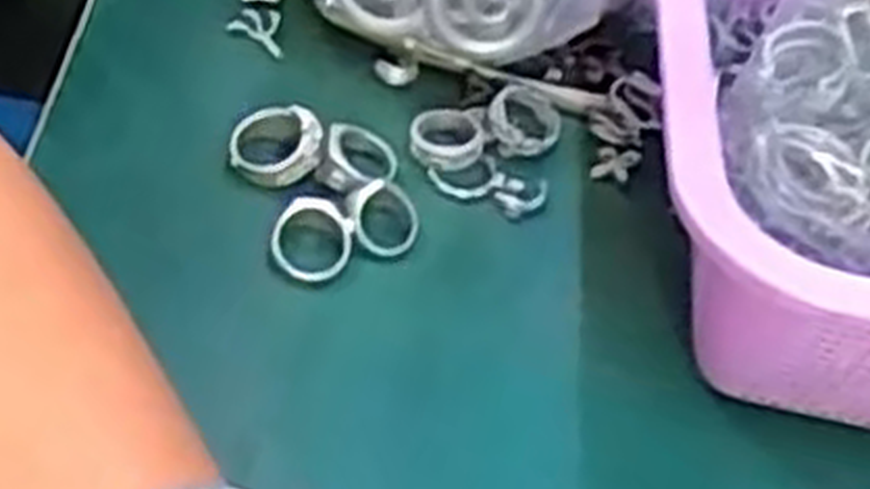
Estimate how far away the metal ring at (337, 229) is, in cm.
40.4
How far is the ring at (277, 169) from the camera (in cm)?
42.9
